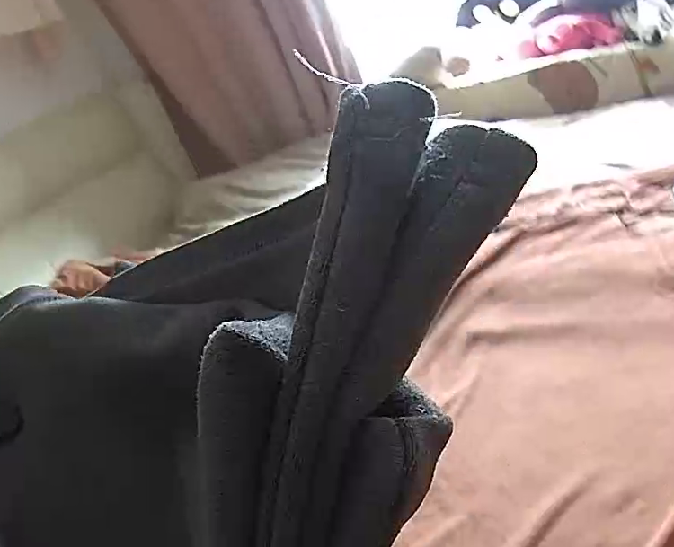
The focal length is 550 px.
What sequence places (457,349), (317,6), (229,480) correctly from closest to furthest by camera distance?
(229,480)
(457,349)
(317,6)

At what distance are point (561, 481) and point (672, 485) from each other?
0.088 metres

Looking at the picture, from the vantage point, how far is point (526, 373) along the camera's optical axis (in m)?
0.508

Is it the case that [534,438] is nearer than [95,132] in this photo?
Yes

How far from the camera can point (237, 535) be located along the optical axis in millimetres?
75

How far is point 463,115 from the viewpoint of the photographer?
165.3 centimetres

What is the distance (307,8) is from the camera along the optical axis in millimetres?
1556

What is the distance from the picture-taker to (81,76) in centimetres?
166.1

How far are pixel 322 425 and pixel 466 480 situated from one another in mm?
388

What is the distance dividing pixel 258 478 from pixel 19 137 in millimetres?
1614

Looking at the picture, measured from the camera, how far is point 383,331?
76 millimetres

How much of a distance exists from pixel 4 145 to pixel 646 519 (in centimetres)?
158.4

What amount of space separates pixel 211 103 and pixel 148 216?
41.4 centimetres

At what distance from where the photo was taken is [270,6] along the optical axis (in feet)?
5.144

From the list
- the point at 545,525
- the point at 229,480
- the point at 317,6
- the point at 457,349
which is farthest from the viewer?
the point at 317,6

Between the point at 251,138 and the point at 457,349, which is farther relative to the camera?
the point at 251,138

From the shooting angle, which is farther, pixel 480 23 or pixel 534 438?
pixel 480 23

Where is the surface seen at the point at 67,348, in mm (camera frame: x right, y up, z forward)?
(-80, -20, 154)

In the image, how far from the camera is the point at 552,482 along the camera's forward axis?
0.379 m

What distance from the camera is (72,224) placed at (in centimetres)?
145.2

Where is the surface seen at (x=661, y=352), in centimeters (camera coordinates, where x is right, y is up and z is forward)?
(29.6, -5.7, 45.0)

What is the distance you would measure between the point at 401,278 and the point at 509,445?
40.5cm

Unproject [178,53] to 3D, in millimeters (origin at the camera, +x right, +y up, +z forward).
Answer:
(-486, 732, 1684)
